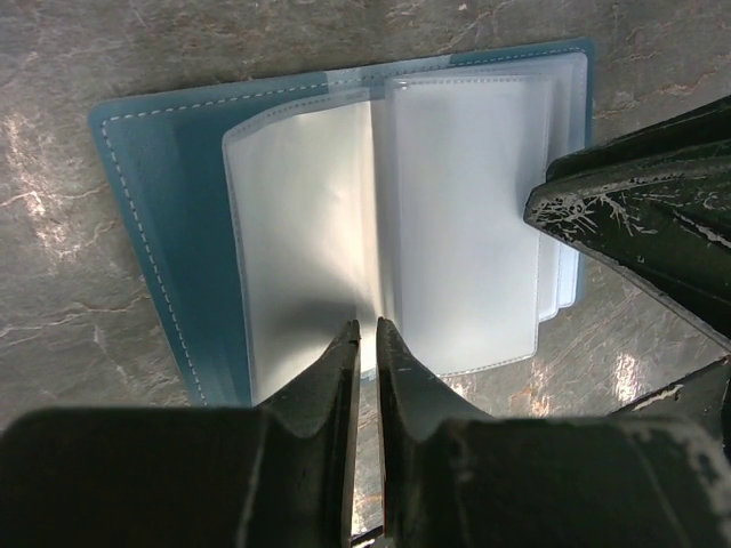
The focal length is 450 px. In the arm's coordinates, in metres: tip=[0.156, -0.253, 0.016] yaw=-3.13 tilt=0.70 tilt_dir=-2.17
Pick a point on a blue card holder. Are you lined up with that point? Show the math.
Blue card holder: at (158, 142)
Where the gripper would land, going straight down: (356, 325)
Gap right in the picture ~ -0.055 m
Gap up in the picture ~ 0.063 m
Picture right, in the arm's axes = (cos(yaw), sin(yaw)) = (cos(-3.13), sin(-3.13)) = (-1.000, -0.012)
Picture up, in the arm's axes = (-sin(yaw), cos(yaw)) = (0.012, -1.000)
Move = gap right * picture right + gap up * picture up = -0.055 * (-1.000, -0.012) + 0.063 * (0.012, -1.000) = (0.056, -0.062) m
Goal = tip + move = (0.156, -0.253) + (0.056, -0.062) = (0.212, -0.315) m
Distance to move = sqrt(0.056**2 + (-0.062)**2) = 0.084 m
Lined up (within 0.02 m)? 0.084 >= 0.02, so no
